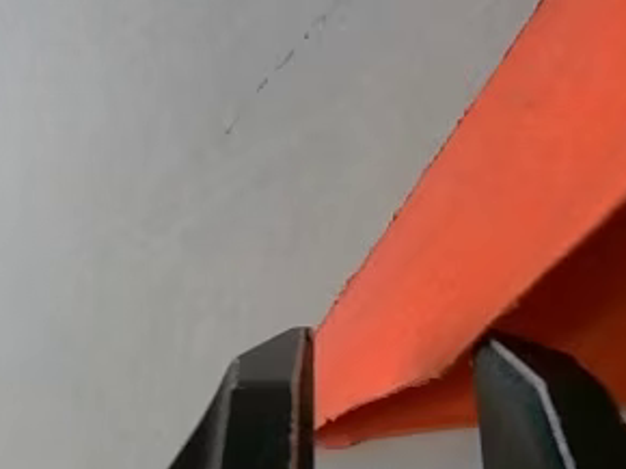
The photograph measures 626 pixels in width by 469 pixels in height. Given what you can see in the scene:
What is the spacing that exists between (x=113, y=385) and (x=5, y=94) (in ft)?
0.296

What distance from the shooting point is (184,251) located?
0.160 meters

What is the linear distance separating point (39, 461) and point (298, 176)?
0.079 metres

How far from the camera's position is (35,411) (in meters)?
0.174

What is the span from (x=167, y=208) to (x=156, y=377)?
0.033 metres

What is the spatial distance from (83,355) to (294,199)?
0.187 ft

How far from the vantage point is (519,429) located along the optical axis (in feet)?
0.249

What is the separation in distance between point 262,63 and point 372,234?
0.045 m

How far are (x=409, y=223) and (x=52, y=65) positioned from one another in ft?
0.376

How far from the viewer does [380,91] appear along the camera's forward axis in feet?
0.466

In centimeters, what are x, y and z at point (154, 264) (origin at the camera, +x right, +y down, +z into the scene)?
(-3.0, 0.6, 16.4)

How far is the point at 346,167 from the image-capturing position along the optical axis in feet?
0.467

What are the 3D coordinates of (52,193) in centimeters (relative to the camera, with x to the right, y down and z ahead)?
(-5.8, -0.9, 19.1)

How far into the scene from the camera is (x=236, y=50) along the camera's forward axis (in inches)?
6.56

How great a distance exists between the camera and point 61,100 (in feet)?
0.651

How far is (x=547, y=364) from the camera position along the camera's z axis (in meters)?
0.079

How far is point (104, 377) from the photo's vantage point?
0.538ft

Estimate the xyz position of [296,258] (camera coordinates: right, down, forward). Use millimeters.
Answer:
(-3, 4, 143)
